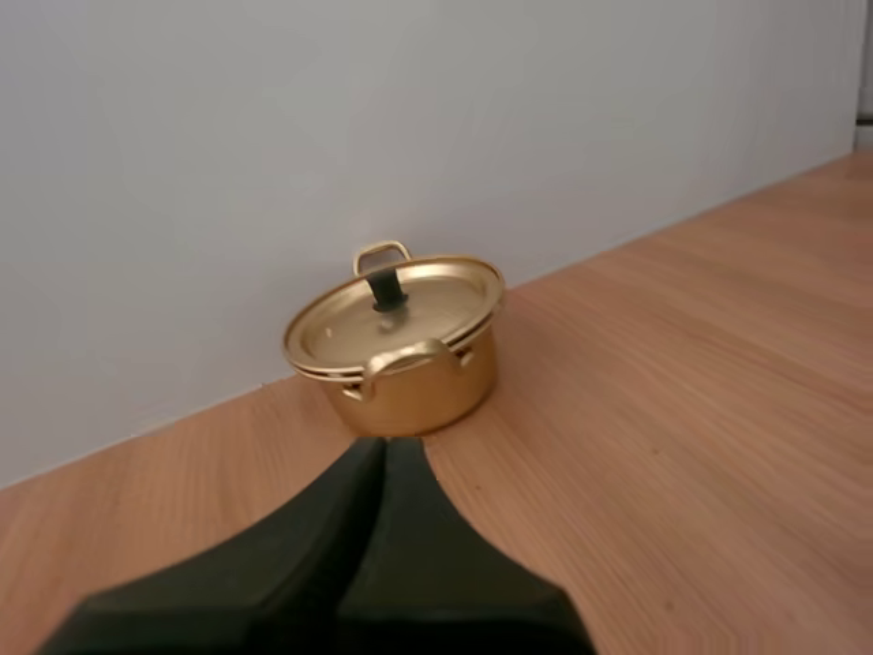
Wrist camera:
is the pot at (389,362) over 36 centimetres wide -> No.
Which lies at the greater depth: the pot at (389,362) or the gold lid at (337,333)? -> The gold lid is further away.
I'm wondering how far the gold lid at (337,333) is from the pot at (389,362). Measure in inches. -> Somewhere around 3.9 inches.
